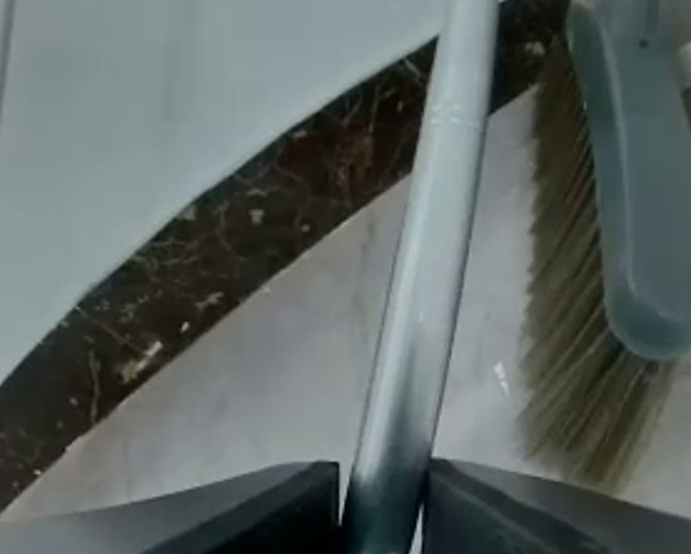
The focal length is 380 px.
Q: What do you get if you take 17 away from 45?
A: Taking 17 away from 45 leaves 28.
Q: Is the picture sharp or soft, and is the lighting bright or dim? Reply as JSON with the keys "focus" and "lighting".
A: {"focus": "soft", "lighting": "dim"}
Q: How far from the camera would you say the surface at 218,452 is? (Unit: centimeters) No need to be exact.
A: 24 cm.
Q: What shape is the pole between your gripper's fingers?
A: It is a long, straight cylinder.
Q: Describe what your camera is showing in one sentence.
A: A shiny metallic pole sits between the dark gripper fingers, with a bristled broom head to the right and a dark marbled strip running across a pale surface behind it.
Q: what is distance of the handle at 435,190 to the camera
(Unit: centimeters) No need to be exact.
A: 10 cm.
